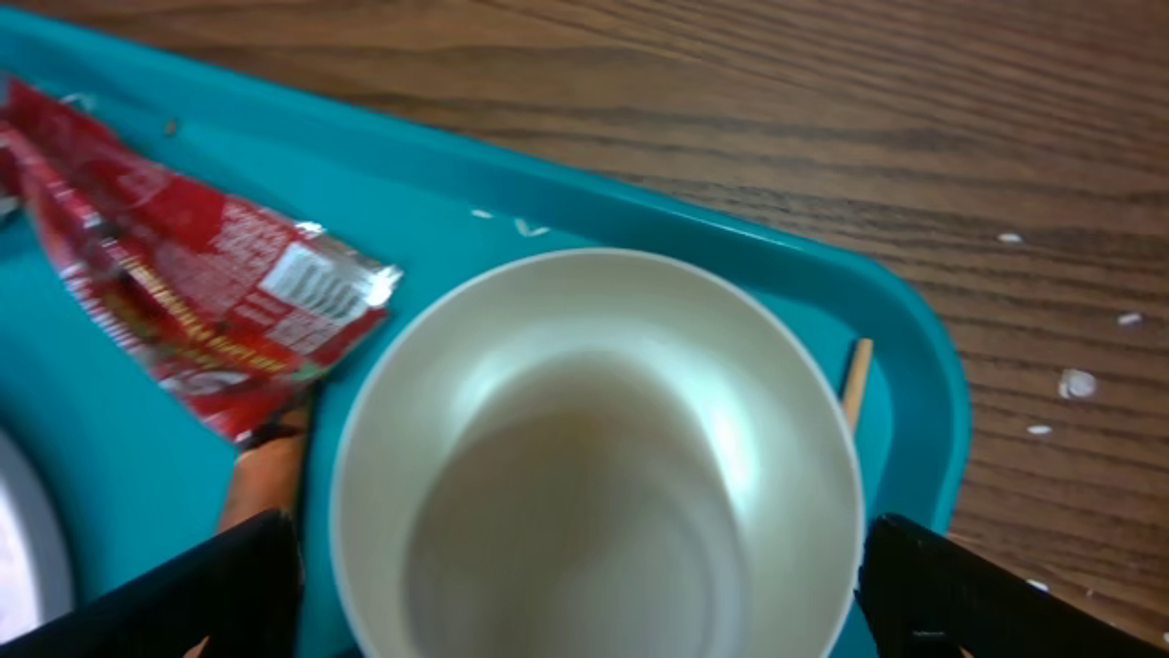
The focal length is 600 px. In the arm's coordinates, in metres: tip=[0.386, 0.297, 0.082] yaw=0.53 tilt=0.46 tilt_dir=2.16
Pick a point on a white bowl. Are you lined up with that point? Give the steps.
White bowl: pixel (598, 509)
Going straight down, the gripper lands at: (586, 459)
Error right in the picture: about 0.004 m
Error up in the picture: about -0.014 m
Picture right, in the arm's axes = (cos(yaw), sin(yaw)) = (cos(0.53), sin(0.53)) = (0.863, 0.506)
Picture up, in the arm's axes = (-sin(yaw), cos(yaw)) = (-0.506, 0.863)
Move = error right * picture right + error up * picture up = 0.004 * (0.863, 0.506) + (-0.014) * (-0.506, 0.863) = (0.011, -0.010) m
Goal = tip + move = (0.386, 0.297) + (0.011, -0.010) = (0.397, 0.287) m
Distance to move = sqrt(0.011^2 + (-0.010)^2) = 0.015 m
Lined up (within 0.02 m)? 0.015 < 0.02, so yes
